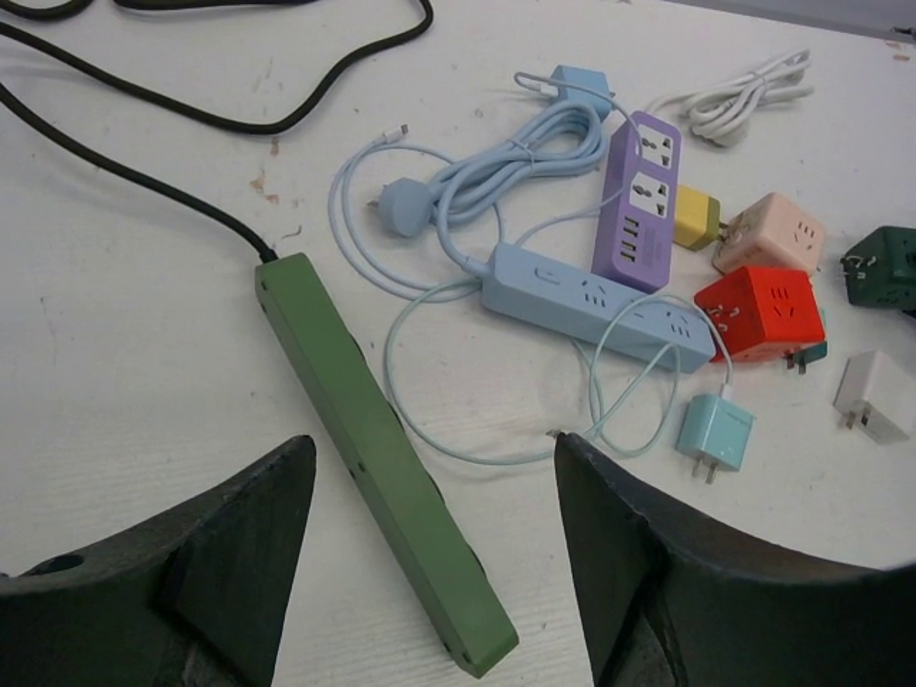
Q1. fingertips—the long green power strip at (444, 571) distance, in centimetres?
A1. 16.2

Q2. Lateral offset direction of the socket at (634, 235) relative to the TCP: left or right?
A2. right

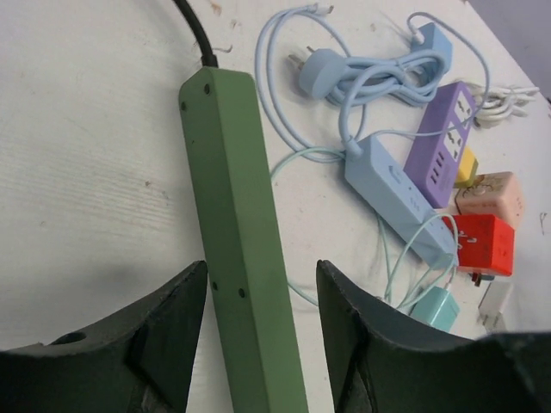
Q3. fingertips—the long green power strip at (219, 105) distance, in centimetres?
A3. 8.8

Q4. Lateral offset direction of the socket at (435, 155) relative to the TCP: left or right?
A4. right

